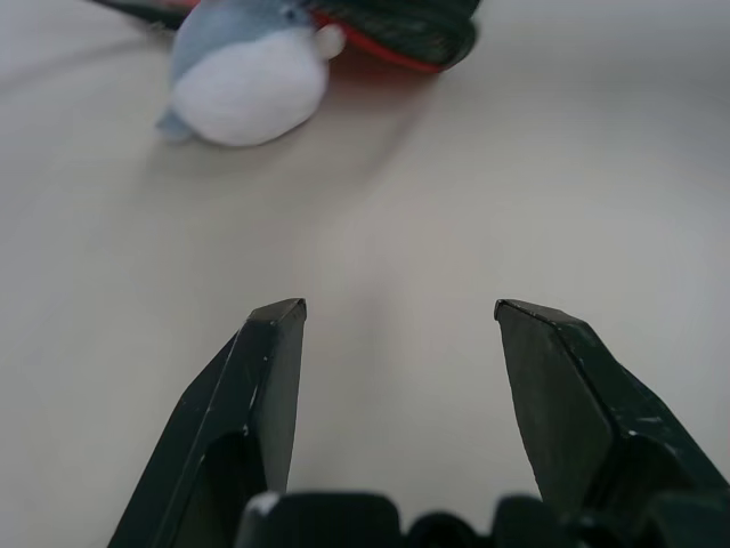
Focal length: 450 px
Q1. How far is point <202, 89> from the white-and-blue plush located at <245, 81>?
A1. Approximately 2.0 cm

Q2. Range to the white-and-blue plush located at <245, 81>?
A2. Approximately 20.4 cm

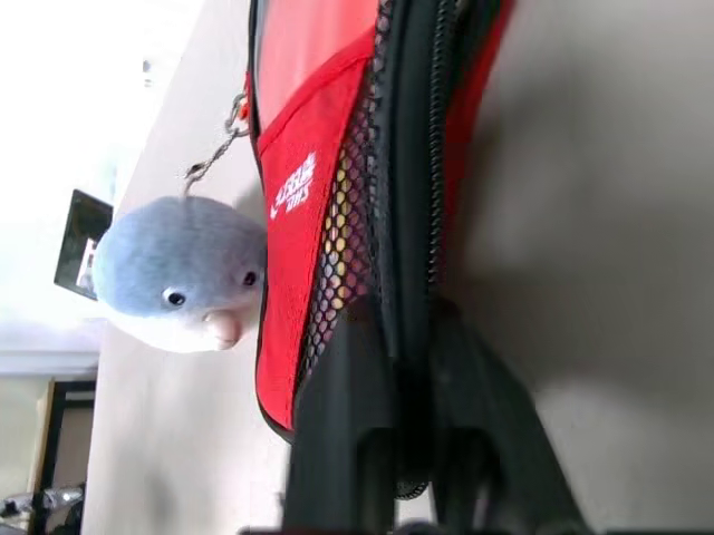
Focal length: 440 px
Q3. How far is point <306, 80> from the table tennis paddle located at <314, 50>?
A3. Approximately 1.9 cm

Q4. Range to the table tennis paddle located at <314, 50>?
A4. Approximately 15.4 cm

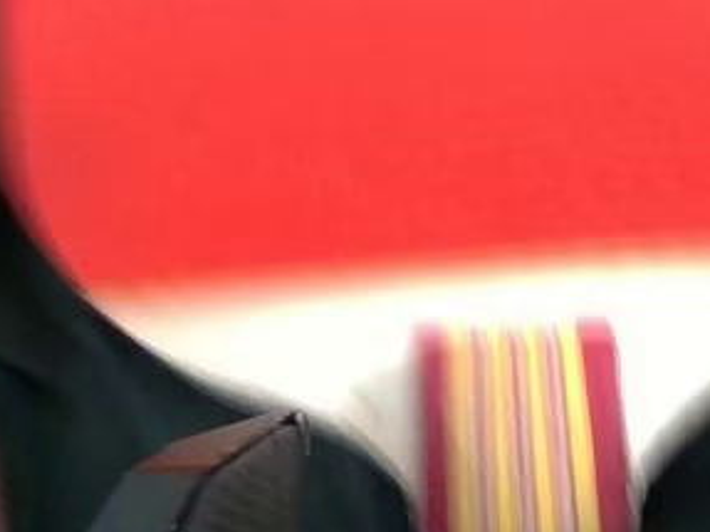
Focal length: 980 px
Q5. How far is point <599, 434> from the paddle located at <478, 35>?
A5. Approximately 6.9 cm

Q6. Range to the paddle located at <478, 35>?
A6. Approximately 16.3 cm

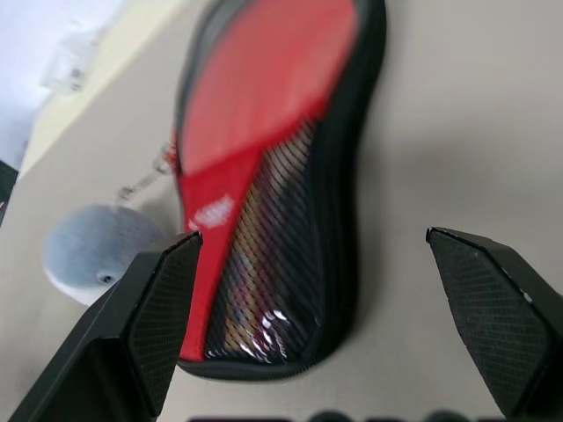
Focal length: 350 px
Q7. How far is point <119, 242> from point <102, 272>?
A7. Approximately 2.2 cm

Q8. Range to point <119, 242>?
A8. Approximately 22.6 cm

